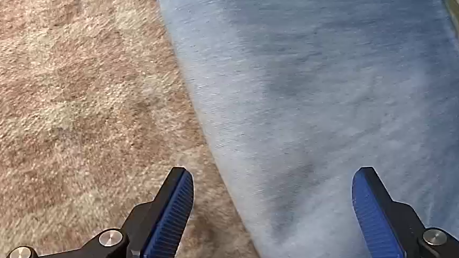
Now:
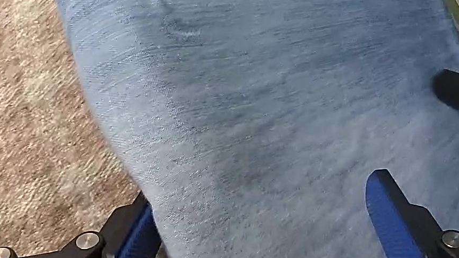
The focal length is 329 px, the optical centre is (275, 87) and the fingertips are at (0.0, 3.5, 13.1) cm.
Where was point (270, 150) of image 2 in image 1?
[303, 76]
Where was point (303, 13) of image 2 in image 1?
out of view
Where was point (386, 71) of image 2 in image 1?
[390, 39]
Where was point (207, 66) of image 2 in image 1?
[262, 14]
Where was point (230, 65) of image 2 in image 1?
[278, 16]
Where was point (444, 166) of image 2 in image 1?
[440, 120]
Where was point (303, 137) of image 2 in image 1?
[327, 73]
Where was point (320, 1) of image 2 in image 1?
out of view
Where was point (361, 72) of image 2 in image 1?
[371, 37]
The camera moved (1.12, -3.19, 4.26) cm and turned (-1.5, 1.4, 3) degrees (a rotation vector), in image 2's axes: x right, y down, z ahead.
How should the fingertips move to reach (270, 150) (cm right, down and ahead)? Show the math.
In image 1: (303, 76)
Lens distortion: small
Corrected for the turn = (303, 76) rotated by (1.5, -1.4, -3) degrees = (294, 66)
Disparity in y = 66 - 150 = -84 px
Pixels from centre = 66 - 87 = -21 px
Depth = (focal length × move down - pixels from centre × move ahead) / disparity = (329 × (-3.19) - (-21) × 4.26) / (-84) = (-1049.51 - (-89.46)) / (-84) = -960.05 / (-84) = 11.4 cm
Right of the camera = (x - centre x) × depth / focal length = (270 - 275) × 11.4 / 329 = -0.2 cm
Down from the camera = (y - centre y) × depth / focal length = (150 - 87) × 11.4 / 329 = 2.2 cm
Offset = (right, down, depth) - fingertips = (-0.2, 2.2, 11.4) - (0.0, 3.5, 13.1) = (-0.2, -1.3, -1.7) cm
Would the fingertips close on that exact spot? maybe
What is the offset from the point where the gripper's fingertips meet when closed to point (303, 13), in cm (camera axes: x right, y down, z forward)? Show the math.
In image 1: out of view, so can't triangulate
Estimated depth ≈ 14.6 cm
Right of the camera = (x - centre x) × depth / focal length = (303 - 275) × 14.6 / 329 = 1.2 cm
Down from the camera = (y - centre y) × depth / focal length = (13 - 87) × 14.6 / 329 = -3.3 cm
Offset = (right, down, depth) - fingertips = (1.2, -3.3, 14.6) - (0.0, 3.5, 13.1) = (1.2, -6.8, 1.5) cm
Would the fingertips close on that exact spot? no
